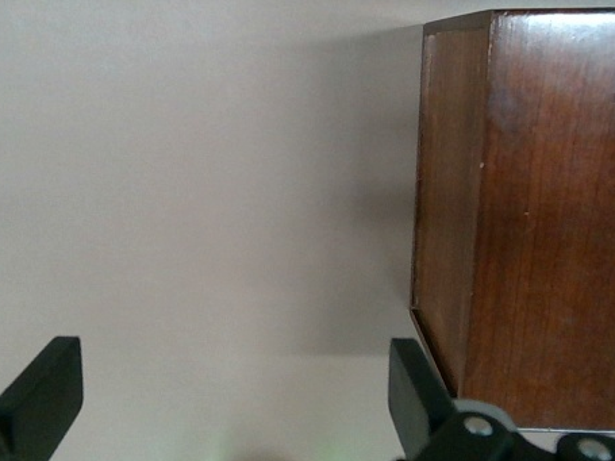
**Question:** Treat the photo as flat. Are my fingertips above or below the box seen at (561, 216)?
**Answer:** The fingertips appear below the box seen at (561, 216) in the photo.

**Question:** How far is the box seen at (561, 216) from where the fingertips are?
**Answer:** 334 mm from the fingertips.

